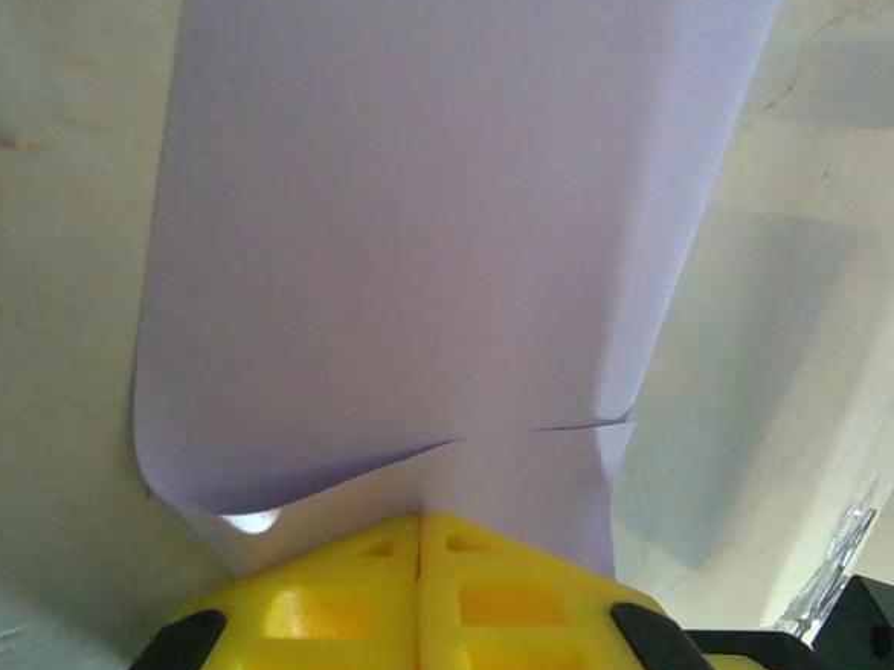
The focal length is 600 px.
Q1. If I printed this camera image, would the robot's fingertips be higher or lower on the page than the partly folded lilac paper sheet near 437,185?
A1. In the camera image, the robot's fingertips appear lower than the partly folded lilac paper sheet near 437,185.

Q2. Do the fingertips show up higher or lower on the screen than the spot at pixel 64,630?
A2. In the picture, the fingertips appear higher than the spot at pixel 64,630.

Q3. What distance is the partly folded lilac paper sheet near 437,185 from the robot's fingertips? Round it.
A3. About 2in straight-line.

